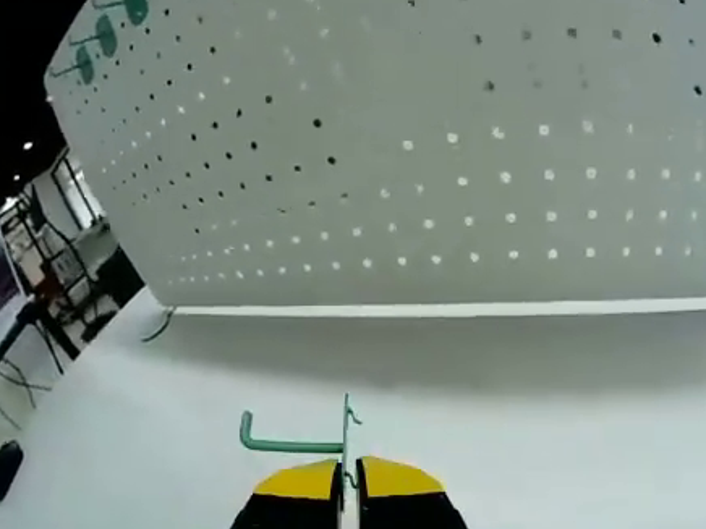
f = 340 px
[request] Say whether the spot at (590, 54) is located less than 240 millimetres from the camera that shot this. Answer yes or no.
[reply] yes
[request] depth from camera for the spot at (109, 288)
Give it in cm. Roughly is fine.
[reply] ~216 centimetres
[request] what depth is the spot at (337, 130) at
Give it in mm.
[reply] ~196 millimetres
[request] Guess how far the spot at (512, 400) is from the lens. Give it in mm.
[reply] ~167 millimetres
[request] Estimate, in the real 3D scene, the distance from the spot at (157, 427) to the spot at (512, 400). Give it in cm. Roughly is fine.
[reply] ~27 centimetres
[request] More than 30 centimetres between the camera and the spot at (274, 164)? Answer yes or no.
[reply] no
